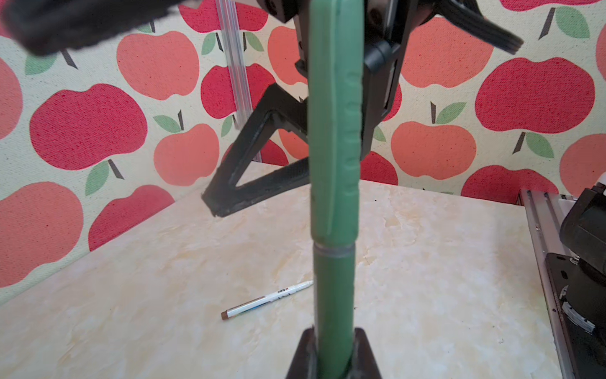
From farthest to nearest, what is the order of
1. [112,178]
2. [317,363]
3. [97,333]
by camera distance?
[112,178] > [97,333] > [317,363]

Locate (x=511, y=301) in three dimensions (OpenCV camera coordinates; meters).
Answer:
(0.273, 0.137, 0.344)

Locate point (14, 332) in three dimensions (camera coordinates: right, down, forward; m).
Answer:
(-0.377, 0.176, 0.421)

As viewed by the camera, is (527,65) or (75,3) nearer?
(75,3)

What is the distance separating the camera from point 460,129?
0.575 m

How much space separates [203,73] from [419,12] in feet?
2.430

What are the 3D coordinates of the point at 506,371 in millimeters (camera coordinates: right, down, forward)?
(214, 178, 279)

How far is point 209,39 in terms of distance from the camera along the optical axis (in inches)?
29.59

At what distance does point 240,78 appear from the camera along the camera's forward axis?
0.820 m

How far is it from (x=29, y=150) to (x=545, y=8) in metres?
0.888

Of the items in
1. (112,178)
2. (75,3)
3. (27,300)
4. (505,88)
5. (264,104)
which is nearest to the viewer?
(75,3)

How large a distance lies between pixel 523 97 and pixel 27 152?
0.874 metres

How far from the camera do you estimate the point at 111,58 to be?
585 millimetres

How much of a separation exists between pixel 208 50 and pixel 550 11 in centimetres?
74.0

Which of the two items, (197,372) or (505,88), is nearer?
(197,372)

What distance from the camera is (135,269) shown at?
498 mm

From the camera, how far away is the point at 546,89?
0.471m

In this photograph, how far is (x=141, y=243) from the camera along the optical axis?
0.558 metres

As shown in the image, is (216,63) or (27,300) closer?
(27,300)

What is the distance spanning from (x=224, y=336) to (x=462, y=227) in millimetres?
414

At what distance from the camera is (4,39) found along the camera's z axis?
1.532 ft

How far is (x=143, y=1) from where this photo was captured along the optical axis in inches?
2.21

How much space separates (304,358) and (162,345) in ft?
1.189
